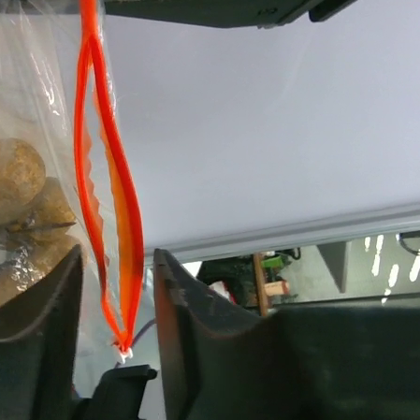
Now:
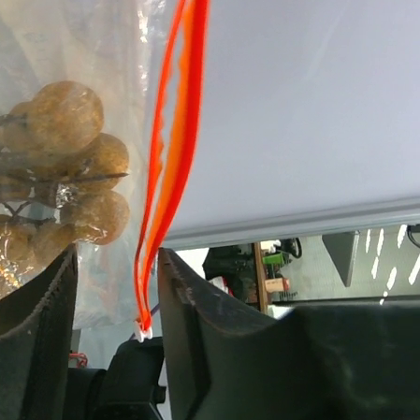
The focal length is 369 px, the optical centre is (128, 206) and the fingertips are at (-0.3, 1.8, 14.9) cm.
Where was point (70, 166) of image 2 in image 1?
[15, 219]
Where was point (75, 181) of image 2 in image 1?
[24, 232]
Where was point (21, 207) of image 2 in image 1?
out of view
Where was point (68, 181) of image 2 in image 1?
[17, 231]
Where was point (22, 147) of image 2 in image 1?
out of view
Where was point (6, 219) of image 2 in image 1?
out of view
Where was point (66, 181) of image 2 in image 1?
[15, 231]
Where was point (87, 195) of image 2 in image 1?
[39, 243]
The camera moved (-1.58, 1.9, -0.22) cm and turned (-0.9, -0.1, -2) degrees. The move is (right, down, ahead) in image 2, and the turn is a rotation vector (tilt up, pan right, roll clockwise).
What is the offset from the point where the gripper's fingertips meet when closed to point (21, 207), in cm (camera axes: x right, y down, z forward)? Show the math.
Same point in image 1: out of view, so can't triangulate
Depth ≈ 17.0 cm
Right of the camera = (x − centre x) × depth ÷ focal length = (21 − 128) × 17.0 ÷ 369 = -4.9 cm
Down from the camera = (y − centre y) × depth ÷ focal length = (207 − 206) × 17.0 ÷ 369 = 0.0 cm
Offset = (right, down, depth) − fingertips = (-4.9, 0.0, 17.0) − (-0.3, 1.8, 14.9) = (-4.6, -1.8, 2.1) cm
Between the fingers? no
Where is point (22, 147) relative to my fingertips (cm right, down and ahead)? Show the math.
Same point in image 1: out of view, so can't triangulate
Depth ≈ 15.2 cm
Right of the camera = (x − centre x) × depth ÷ focal length = (22 − 128) × 15.2 ÷ 369 = -4.4 cm
Down from the camera = (y − centre y) × depth ÷ focal length = (147 − 206) × 15.2 ÷ 369 = -2.4 cm
Offset = (right, down, depth) − fingertips = (-4.4, -2.4, 15.2) − (-0.3, 1.8, 14.9) = (-4.1, -4.2, 0.3) cm
Between the fingers? no
